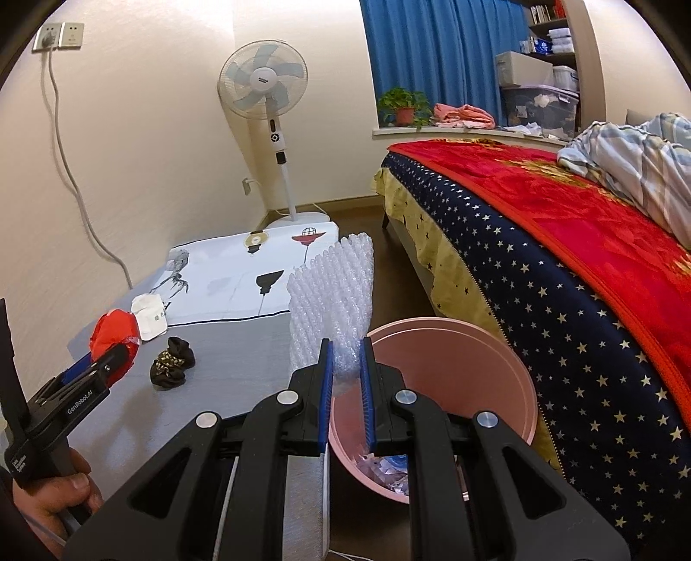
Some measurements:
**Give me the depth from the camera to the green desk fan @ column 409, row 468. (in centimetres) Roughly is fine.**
no green desk fan visible

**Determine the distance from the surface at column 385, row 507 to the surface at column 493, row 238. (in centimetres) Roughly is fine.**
35 centimeters

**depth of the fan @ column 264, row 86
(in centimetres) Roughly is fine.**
93 centimeters

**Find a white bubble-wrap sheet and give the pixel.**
column 333, row 294

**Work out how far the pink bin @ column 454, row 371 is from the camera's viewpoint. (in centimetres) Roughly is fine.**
36 centimeters

